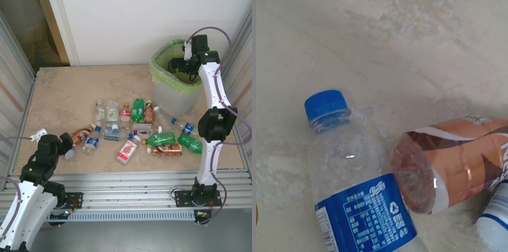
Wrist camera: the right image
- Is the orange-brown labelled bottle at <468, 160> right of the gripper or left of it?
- right
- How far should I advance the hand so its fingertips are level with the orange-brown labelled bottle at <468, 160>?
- 8.1 centimetres
